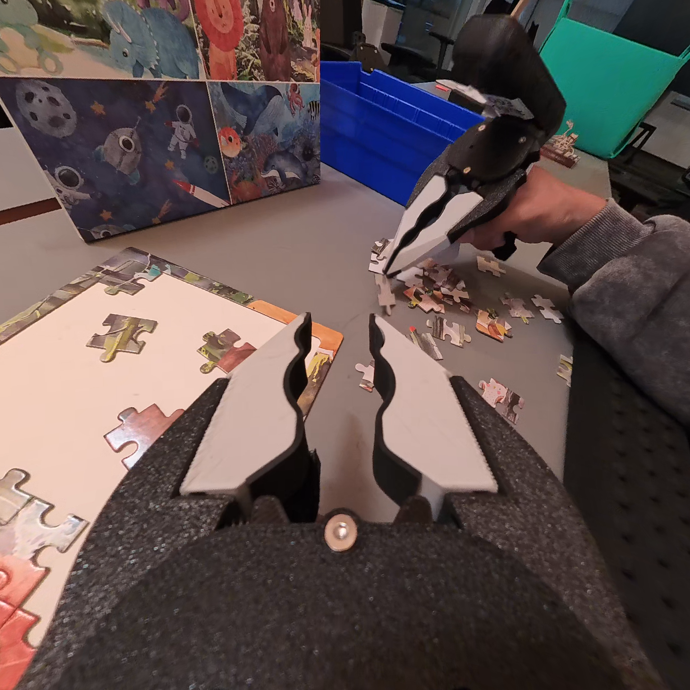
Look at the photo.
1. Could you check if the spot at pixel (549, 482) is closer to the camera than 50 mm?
no
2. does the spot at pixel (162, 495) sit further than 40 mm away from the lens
yes
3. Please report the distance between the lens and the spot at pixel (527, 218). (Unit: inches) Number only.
11.0
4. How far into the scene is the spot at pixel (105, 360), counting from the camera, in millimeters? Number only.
199
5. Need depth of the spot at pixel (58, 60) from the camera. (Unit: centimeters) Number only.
20.0
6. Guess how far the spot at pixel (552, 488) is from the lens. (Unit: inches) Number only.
2.5
